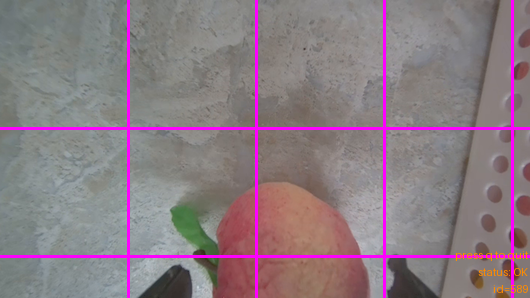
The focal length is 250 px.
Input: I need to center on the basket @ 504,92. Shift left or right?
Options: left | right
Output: right
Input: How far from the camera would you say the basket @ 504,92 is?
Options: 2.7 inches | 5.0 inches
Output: 5.0 inches
